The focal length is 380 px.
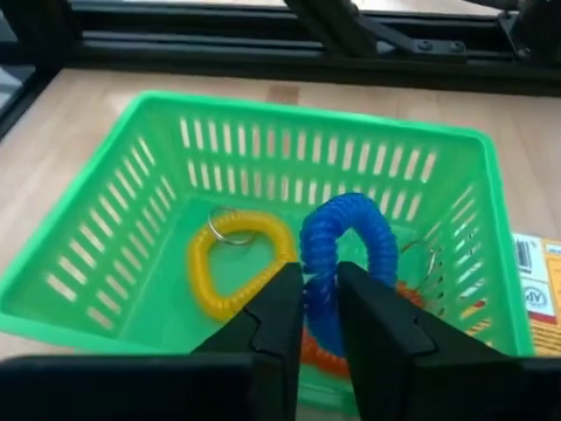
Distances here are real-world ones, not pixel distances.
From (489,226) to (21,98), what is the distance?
29.8 cm

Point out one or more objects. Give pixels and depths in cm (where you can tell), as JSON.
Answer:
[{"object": "blue coil", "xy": [348, 250]}, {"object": "green basket", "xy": [129, 228], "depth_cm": 16.2}]

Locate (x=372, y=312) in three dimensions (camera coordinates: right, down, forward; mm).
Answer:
(18, 20, 74)

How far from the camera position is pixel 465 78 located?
259 millimetres

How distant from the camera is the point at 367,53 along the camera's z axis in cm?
25.4

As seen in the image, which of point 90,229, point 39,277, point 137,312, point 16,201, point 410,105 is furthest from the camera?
point 410,105

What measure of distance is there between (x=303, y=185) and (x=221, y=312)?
2.79 inches

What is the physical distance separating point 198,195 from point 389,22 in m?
0.201

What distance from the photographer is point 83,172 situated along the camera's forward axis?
140 millimetres

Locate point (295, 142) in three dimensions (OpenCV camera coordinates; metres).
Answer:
(0.006, -0.031, 0.170)

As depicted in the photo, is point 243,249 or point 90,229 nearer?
point 90,229

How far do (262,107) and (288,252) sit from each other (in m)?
0.066

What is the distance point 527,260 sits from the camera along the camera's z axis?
16.6 centimetres

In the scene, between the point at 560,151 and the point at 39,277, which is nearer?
the point at 39,277

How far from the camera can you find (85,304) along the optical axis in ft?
0.457

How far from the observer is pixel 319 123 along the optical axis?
0.161 meters

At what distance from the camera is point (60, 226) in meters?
0.128

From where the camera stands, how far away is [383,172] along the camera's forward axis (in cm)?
17.1
